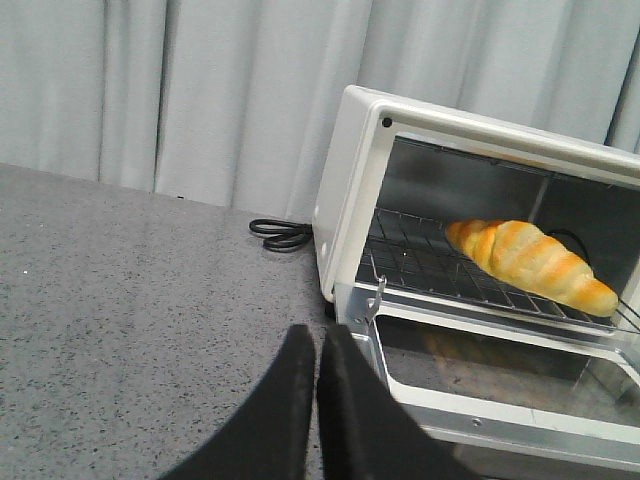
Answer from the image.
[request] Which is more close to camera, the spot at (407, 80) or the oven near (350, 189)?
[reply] the oven near (350, 189)
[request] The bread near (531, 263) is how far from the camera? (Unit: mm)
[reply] approx. 419 mm
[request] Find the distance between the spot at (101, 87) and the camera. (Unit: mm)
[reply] approx. 636 mm
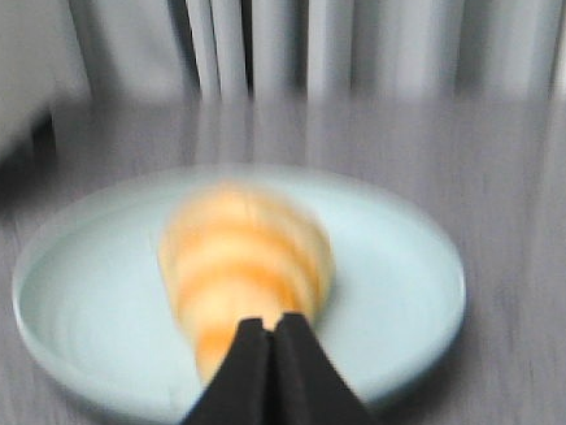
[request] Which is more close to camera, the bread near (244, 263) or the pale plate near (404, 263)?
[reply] the bread
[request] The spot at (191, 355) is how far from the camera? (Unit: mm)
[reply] approx. 270 mm
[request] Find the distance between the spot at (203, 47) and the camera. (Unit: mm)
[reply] approx. 650 mm
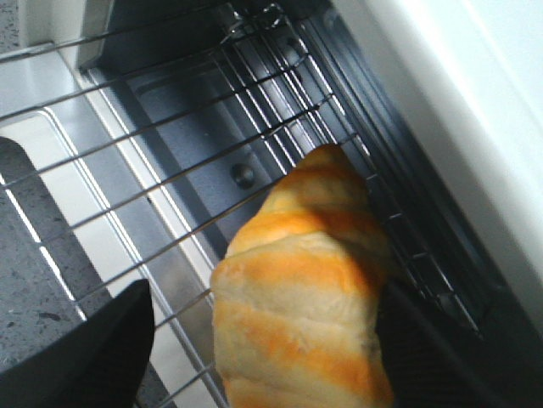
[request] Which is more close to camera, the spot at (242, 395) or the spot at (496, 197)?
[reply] the spot at (496, 197)
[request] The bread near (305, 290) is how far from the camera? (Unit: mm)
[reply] approx. 130 mm
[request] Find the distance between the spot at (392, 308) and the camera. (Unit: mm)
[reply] approx. 104 mm
